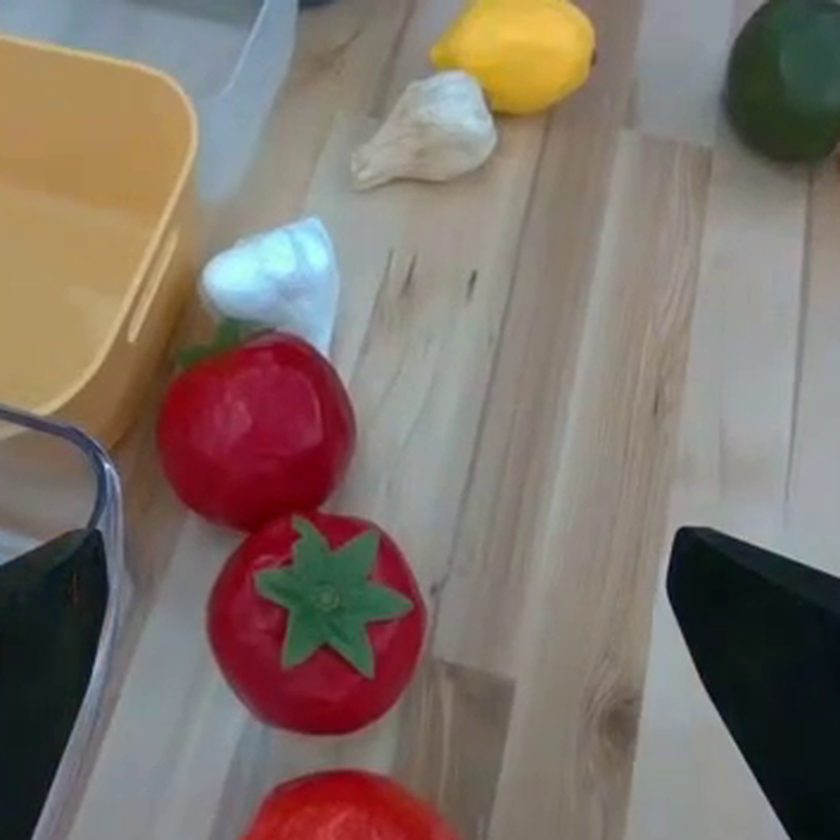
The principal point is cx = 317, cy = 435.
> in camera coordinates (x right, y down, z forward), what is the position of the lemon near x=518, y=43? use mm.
[86, -168, 329]
